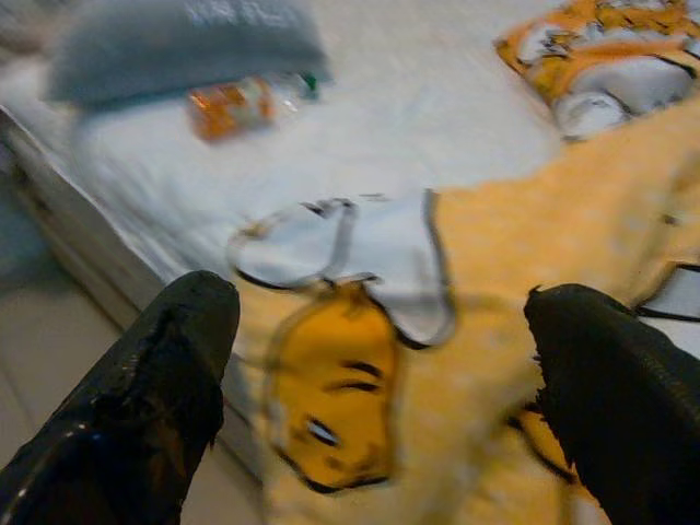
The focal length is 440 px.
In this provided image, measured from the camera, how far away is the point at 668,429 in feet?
0.203

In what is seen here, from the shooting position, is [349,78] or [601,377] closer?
[601,377]

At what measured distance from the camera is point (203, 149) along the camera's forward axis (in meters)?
0.523

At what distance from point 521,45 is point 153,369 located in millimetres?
687

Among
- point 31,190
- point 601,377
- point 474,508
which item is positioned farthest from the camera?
point 31,190

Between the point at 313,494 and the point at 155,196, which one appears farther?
the point at 155,196

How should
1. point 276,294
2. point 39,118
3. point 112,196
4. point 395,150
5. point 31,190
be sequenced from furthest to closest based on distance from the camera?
point 31,190 > point 39,118 > point 112,196 > point 395,150 > point 276,294

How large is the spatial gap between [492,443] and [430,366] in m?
0.051

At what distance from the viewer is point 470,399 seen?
23.6cm

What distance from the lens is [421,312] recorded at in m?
0.271

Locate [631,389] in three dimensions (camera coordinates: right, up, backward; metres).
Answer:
(0.044, -0.020, -0.069)

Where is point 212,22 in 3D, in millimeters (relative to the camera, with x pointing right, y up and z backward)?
(-188, 325, -601)

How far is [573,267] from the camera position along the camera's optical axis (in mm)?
228

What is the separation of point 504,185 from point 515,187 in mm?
12

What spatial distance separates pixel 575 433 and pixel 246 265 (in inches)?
12.06

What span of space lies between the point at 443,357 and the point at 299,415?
11.5 centimetres

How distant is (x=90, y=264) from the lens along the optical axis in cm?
93.2

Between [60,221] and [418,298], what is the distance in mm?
937

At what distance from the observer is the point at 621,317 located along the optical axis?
7.8 cm

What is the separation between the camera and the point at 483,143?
1.521 feet

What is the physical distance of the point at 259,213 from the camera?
41.9cm

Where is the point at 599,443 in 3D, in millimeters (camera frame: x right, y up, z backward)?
(44, -32, -77)

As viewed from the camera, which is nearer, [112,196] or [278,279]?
[278,279]
